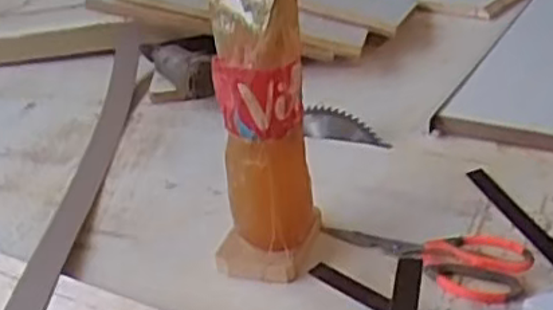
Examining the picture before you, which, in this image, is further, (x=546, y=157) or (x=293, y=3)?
(x=546, y=157)

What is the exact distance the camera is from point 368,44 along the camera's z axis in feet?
3.89

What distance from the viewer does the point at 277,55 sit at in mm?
630

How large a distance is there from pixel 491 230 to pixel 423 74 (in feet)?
1.46

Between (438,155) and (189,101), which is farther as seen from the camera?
(189,101)

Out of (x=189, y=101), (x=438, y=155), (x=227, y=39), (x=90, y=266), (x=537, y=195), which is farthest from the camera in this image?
(x=189, y=101)

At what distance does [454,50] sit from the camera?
123.2cm

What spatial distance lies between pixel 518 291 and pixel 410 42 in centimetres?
63.0

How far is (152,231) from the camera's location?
0.83 meters

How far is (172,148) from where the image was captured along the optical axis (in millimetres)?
963

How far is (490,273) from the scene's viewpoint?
705mm

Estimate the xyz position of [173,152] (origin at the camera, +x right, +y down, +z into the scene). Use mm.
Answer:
(-130, -3, 953)

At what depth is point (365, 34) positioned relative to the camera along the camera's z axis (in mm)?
1214

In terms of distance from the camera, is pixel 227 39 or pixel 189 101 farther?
pixel 189 101

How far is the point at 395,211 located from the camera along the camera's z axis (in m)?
0.81

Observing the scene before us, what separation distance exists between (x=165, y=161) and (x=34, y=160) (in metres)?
0.18

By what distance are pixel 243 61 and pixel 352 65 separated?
1.663 ft

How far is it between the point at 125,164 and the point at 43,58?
0.42 meters

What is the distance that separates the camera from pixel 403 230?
77.1cm

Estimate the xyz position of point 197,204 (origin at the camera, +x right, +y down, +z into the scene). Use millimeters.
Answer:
(-89, 56, 855)

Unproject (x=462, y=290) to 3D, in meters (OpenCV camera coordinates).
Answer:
(0.168, 0.123, 0.688)

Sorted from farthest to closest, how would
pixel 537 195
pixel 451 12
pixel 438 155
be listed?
1. pixel 451 12
2. pixel 438 155
3. pixel 537 195

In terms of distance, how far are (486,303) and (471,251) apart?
7.4 cm
